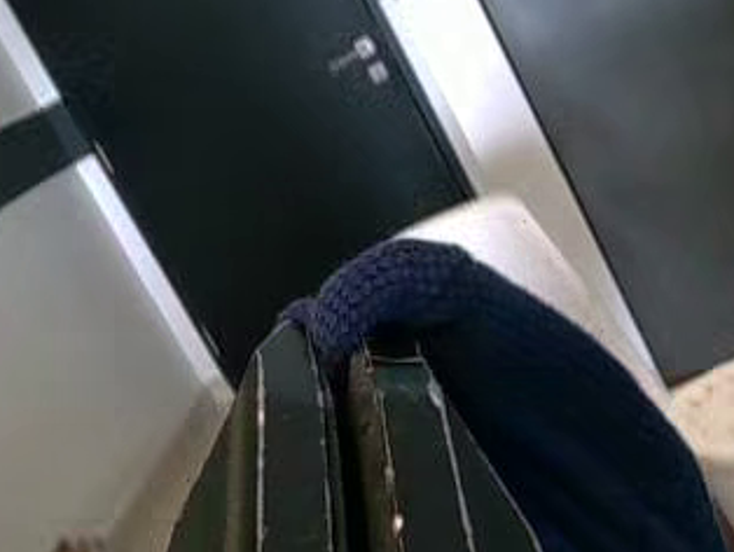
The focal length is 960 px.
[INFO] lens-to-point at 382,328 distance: 0.10 m.
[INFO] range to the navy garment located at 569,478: 0.11 m.
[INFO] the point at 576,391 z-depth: 0.11 m.
